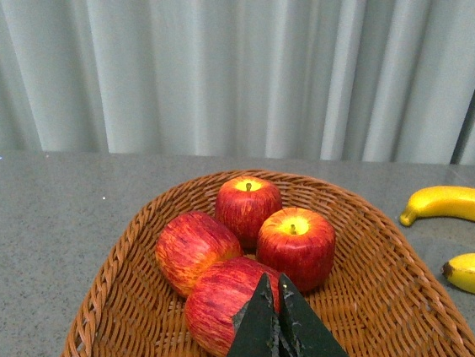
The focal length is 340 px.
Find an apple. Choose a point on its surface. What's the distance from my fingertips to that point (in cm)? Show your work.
Where the fingertips would meet: pixel (265, 278), depth ≈ 10.2 cm
Apple: pixel (297, 238), depth ≈ 27.2 cm
Ahead = object depth - fingertip depth = 27.2 - 10.2 = 17.0 cm
Right of the fingertips ≈ 4.1 cm
Down from the fingertips ≈ 0.4 cm
Straight-line distance = √(ahead² + right² + down²) = √(17.0² + 4.1² + 0.4²) = 17.5 cm
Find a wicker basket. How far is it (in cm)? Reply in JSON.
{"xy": [130, 352], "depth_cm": 22.2}
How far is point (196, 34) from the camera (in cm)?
52.3
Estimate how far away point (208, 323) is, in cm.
21.3
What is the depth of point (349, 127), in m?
0.620
